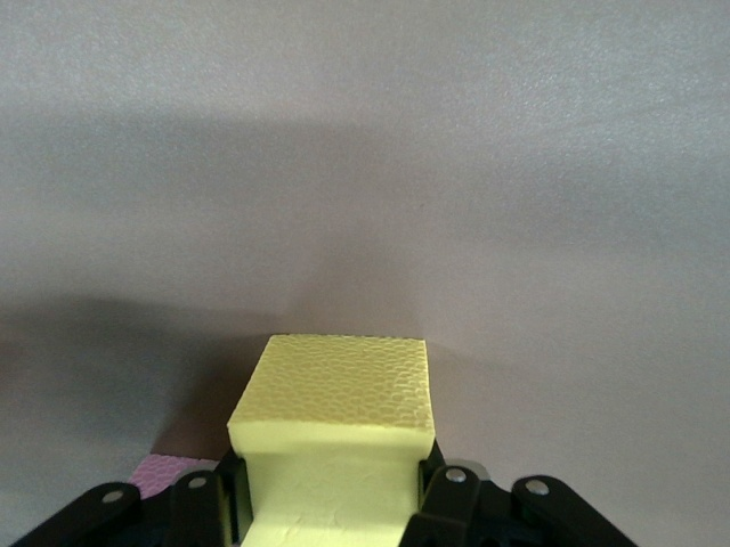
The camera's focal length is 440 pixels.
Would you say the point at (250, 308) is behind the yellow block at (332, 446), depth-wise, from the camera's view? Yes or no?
Yes
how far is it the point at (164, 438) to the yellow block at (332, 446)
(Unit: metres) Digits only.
0.11
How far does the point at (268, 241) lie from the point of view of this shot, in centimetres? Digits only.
16
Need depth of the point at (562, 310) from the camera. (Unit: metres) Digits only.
0.17
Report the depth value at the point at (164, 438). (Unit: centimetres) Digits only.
20
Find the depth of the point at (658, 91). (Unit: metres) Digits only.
0.14
